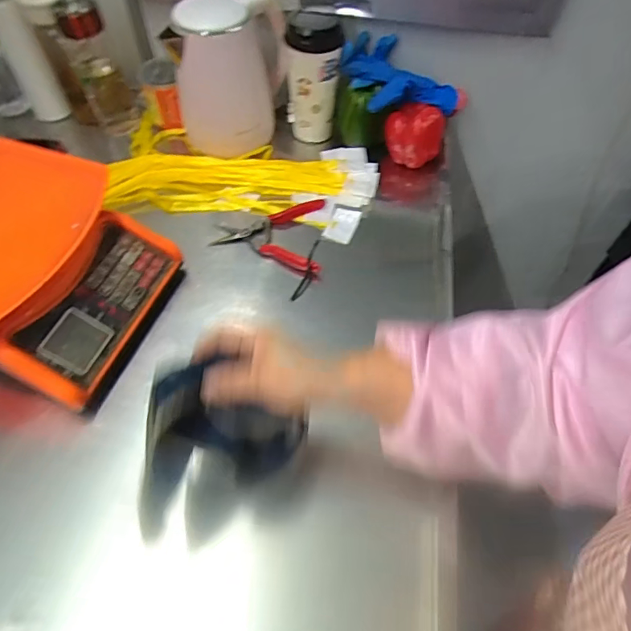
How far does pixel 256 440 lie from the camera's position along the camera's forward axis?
0.430 m

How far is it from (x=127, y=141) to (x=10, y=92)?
7.97 inches

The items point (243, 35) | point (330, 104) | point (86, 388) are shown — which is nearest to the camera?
point (86, 388)

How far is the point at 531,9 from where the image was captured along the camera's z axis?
629 mm

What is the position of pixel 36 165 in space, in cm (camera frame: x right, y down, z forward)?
(-34.6, -18.6, 57.9)

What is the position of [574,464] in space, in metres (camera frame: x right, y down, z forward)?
(0.192, 0.110, 0.349)

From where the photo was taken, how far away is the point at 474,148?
2.712 feet

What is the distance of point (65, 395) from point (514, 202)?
84.6 centimetres

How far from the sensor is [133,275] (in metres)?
0.581

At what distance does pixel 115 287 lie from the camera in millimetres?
564

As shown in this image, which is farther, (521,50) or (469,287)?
(469,287)

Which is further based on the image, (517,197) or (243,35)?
(517,197)

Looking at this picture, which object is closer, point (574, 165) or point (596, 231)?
point (574, 165)

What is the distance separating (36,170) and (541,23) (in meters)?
0.702

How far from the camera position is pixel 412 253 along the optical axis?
41.61 inches

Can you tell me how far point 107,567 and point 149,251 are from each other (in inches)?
13.98

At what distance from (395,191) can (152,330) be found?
46.0cm

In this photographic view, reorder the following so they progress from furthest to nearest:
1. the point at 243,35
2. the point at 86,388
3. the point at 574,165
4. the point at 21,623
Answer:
the point at 574,165
the point at 243,35
the point at 86,388
the point at 21,623

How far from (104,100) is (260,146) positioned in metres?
0.298

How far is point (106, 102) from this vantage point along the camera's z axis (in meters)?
0.808

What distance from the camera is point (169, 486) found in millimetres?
409

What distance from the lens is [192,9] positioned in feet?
1.970

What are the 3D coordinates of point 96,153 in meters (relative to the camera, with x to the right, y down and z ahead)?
(-0.373, -0.276, 0.795)
